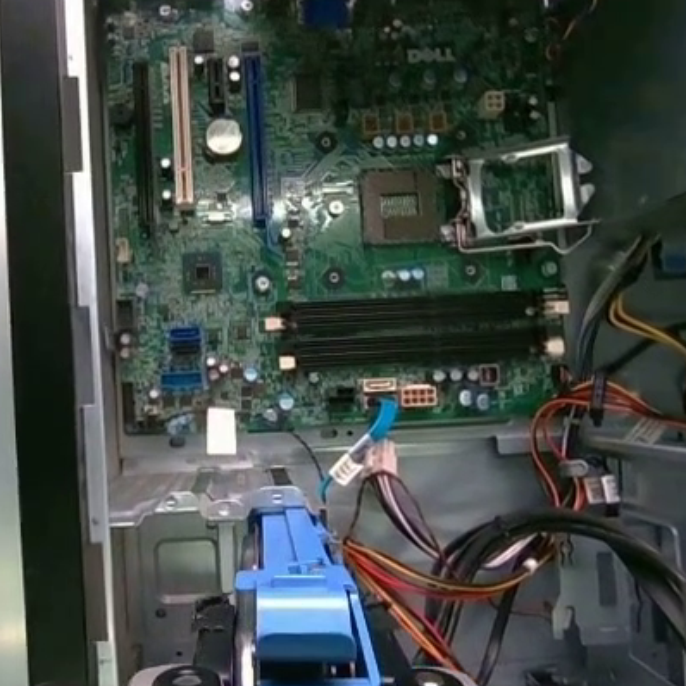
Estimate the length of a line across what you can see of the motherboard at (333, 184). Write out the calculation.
Real span ≈ 22.3 cm
Edges: (327, 23), (343, 422)
Span in the image = √((343 - 327)² + (422 - 23)²) = 399 px
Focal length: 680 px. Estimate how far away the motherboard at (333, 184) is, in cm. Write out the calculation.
Distance from the camera = focal length × real span / span in the image = 680 × 22.3 / 399 = 38.0 cm
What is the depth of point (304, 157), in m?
0.38
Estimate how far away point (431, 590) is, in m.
0.32
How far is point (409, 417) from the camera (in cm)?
37.4
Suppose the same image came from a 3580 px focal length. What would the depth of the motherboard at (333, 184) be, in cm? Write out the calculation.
Distance from the camera = focal length × real span / span in the image = 3580 × 22.3 / 399 = 200.1 cm
